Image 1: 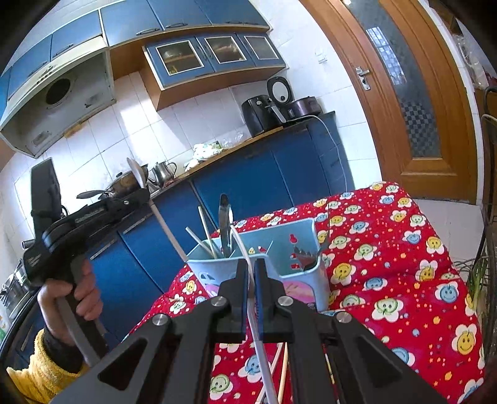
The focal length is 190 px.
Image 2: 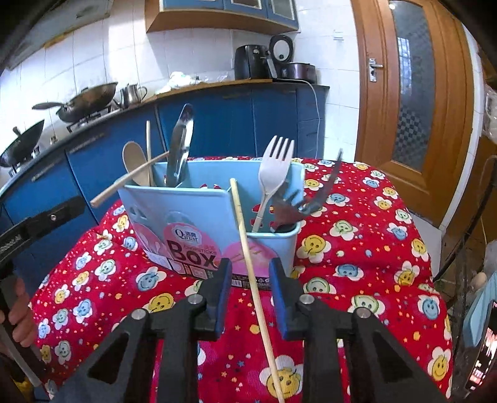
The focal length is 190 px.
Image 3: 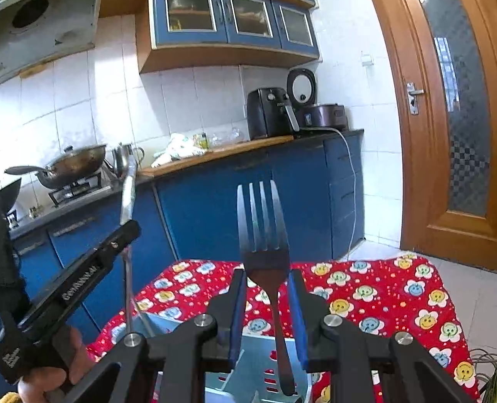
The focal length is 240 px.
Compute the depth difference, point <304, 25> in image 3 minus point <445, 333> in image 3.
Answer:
1039 millimeters
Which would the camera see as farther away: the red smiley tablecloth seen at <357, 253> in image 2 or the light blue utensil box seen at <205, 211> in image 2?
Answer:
The red smiley tablecloth
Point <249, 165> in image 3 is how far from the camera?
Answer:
893 millimeters
